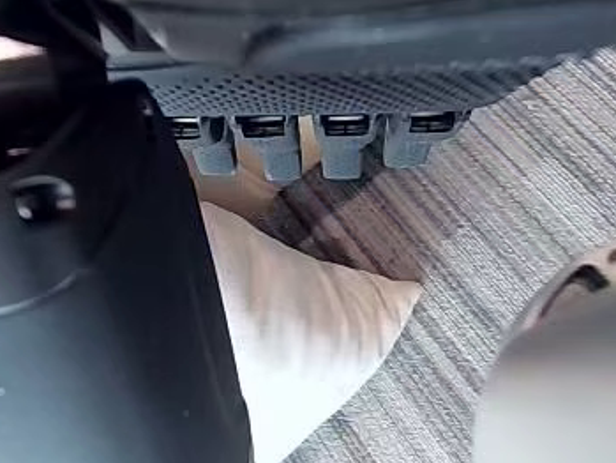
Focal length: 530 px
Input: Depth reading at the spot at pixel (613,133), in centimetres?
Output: About 53.0 centimetres.
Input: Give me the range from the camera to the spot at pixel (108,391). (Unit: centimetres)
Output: About 5.0 centimetres.
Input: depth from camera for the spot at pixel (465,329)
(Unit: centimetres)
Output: About 55.5 centimetres.
